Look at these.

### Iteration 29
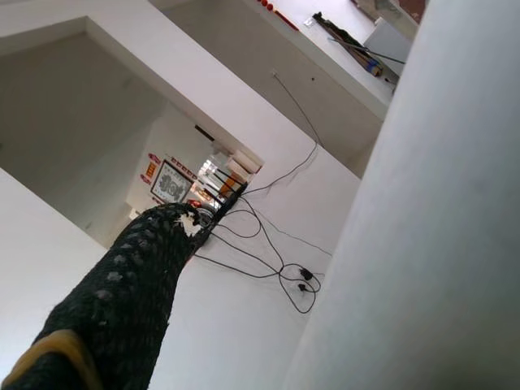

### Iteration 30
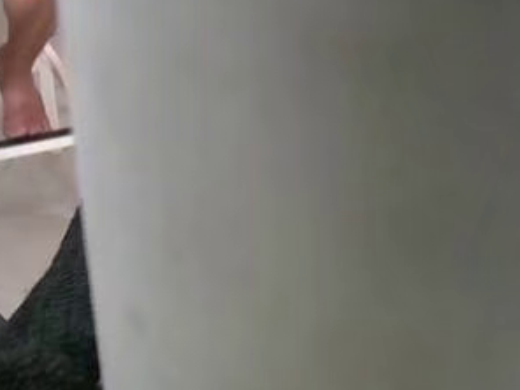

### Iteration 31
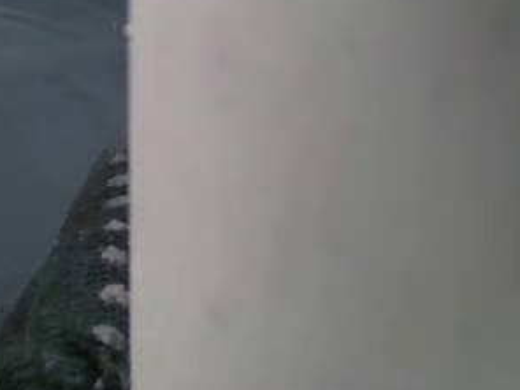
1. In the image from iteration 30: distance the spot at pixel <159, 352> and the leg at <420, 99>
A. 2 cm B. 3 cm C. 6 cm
B
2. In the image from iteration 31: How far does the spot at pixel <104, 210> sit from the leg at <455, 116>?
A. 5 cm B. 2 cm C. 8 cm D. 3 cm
A
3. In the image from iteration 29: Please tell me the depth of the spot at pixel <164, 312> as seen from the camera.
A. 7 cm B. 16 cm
A
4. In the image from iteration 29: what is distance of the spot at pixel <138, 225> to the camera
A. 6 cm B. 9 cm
B
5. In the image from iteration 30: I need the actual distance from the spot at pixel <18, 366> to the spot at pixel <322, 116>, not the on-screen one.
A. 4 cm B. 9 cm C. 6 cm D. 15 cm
A
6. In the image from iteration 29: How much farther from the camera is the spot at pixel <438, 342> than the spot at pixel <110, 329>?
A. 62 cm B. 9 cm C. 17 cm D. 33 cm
B
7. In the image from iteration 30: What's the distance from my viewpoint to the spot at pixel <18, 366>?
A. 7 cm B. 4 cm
A
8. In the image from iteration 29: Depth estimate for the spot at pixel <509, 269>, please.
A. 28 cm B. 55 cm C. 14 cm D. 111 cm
C
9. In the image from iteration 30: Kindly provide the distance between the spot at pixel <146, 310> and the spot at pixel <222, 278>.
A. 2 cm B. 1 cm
B
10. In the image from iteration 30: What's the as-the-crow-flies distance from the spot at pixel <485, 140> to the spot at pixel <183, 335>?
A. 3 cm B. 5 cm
A
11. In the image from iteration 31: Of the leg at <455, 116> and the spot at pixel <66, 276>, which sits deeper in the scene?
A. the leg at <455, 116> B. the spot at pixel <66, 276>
B
